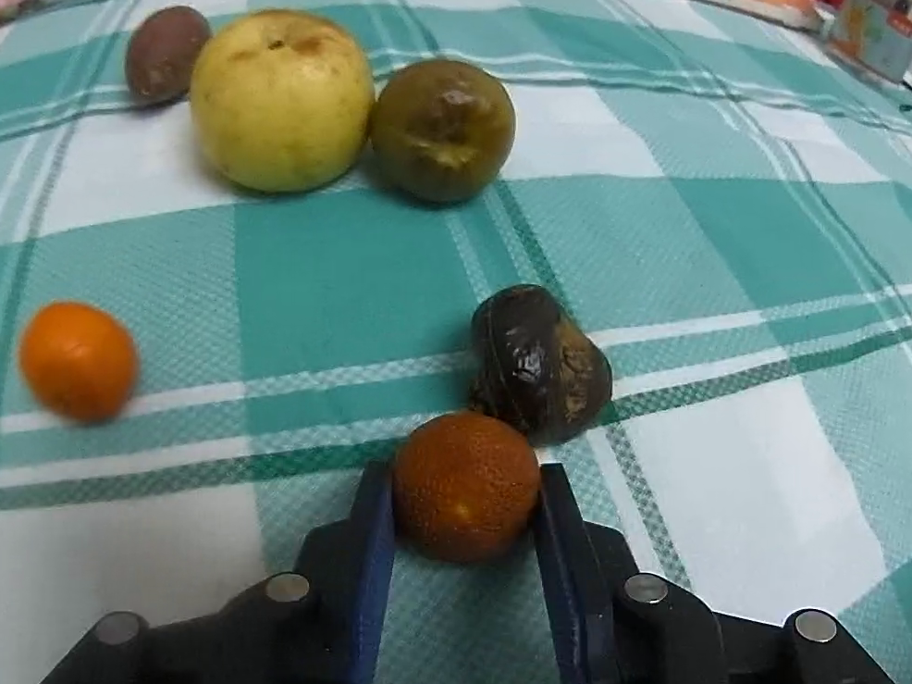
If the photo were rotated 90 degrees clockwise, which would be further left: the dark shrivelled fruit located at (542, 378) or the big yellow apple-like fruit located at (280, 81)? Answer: The dark shrivelled fruit
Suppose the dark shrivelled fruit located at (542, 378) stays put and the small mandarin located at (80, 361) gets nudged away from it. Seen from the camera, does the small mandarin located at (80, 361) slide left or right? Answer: Left
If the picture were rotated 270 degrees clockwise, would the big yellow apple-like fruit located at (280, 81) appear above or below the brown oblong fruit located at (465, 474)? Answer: Below
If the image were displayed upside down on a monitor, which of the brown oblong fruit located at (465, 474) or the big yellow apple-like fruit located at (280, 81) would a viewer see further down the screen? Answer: The big yellow apple-like fruit
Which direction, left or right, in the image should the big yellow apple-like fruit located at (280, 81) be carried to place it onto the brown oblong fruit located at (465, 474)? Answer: Right
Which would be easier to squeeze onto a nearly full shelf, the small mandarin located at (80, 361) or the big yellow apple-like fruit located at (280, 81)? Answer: The small mandarin
